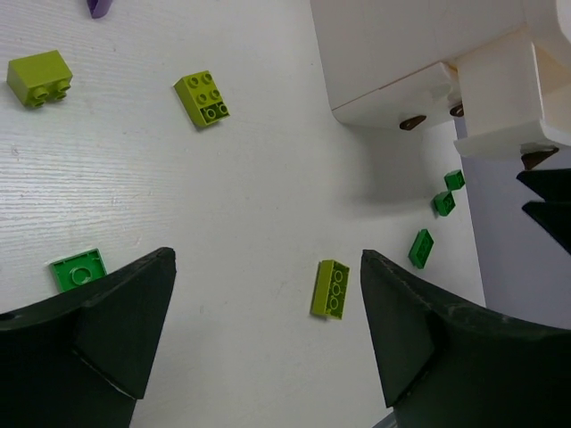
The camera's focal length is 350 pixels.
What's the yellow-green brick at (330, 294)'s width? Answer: Maybe 3.8 centimetres.
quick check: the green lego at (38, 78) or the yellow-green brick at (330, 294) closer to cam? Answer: The closer one is the green lego.
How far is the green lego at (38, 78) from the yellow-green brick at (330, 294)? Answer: Somewhere around 33.8 centimetres.
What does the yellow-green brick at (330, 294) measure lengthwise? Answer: I'd put the yellow-green brick at (330, 294) at 6.3 centimetres.
